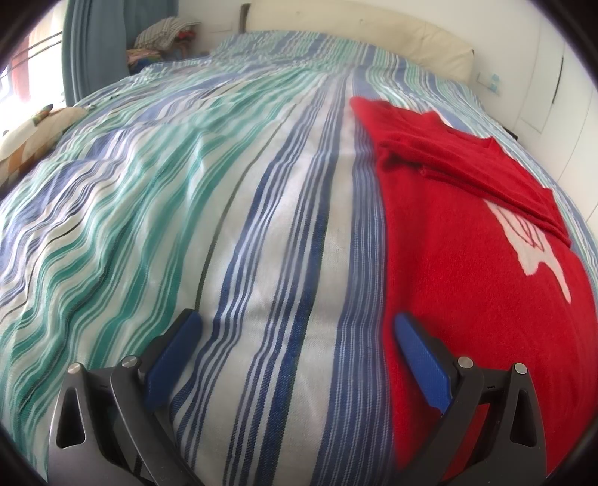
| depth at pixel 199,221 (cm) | 10.9 |
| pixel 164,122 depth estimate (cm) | 20.6 |
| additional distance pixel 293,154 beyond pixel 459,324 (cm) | 7.5 |
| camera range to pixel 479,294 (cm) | 9.7 |
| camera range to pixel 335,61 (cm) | 87.6 |
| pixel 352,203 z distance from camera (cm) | 13.3 |
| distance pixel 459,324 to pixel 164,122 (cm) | 31.8 |
